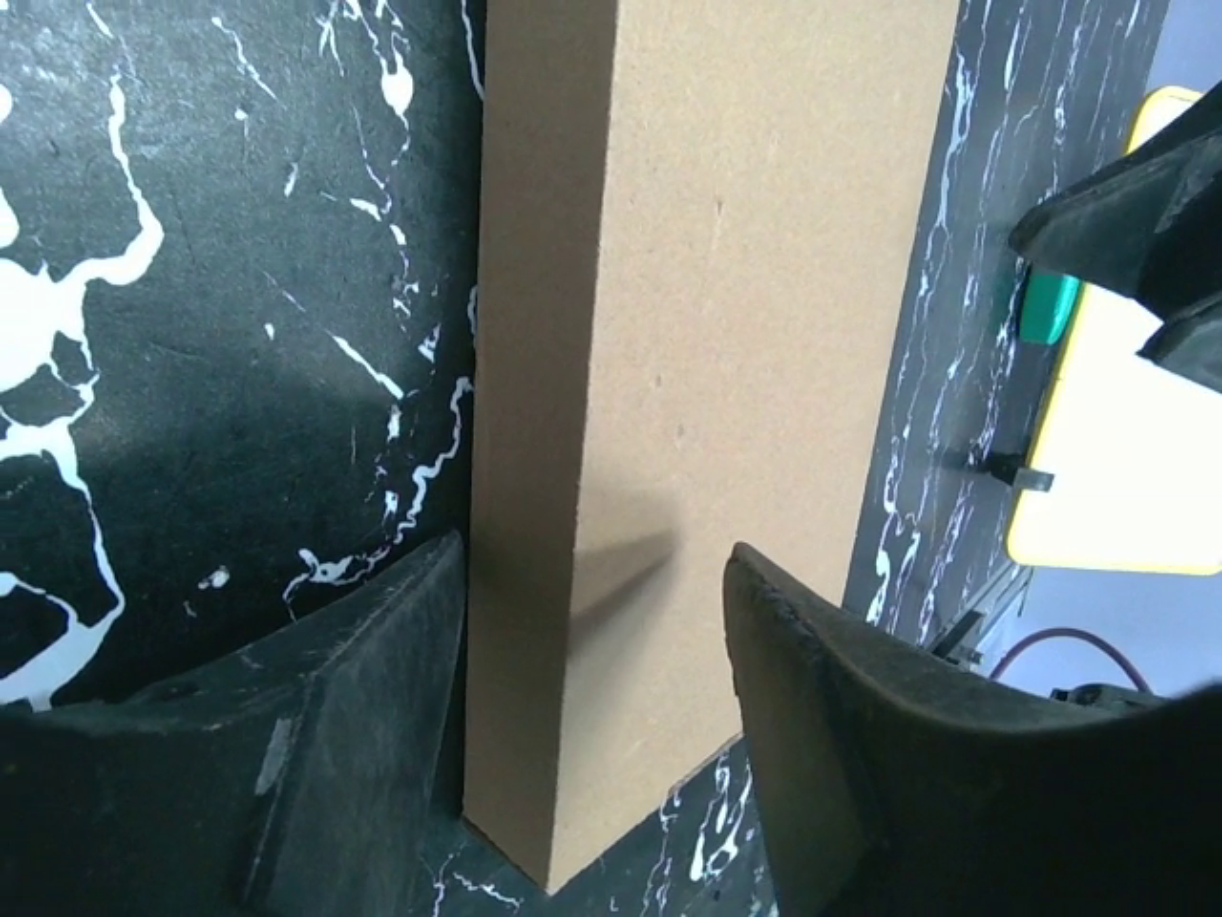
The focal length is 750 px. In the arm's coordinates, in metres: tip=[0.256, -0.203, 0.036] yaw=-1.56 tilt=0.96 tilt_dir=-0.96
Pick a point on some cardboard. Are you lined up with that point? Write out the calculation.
Cardboard: pixel (707, 163)
Going straight down, the gripper lands at: (588, 558)
Offset right in the picture: about 0.019 m
Offset up in the picture: about 0.073 m
Picture right, in the arm's axes = (cos(yaw), sin(yaw)) = (cos(-1.56), sin(-1.56)) = (0.011, -1.000)
Picture up, in the arm's axes = (-sin(yaw), cos(yaw)) = (1.000, 0.011)
Move = offset right * picture right + offset up * picture up = 0.019 * (0.011, -1.000) + 0.073 * (1.000, 0.011) = (0.073, -0.018) m
Goal = tip + move = (0.256, -0.203) + (0.073, -0.018) = (0.329, -0.221) m
Length of the move = sqrt(0.073^2 + (-0.018)^2) = 0.075 m
Lined up (within 0.02 m)? 0.075 >= 0.02, so no
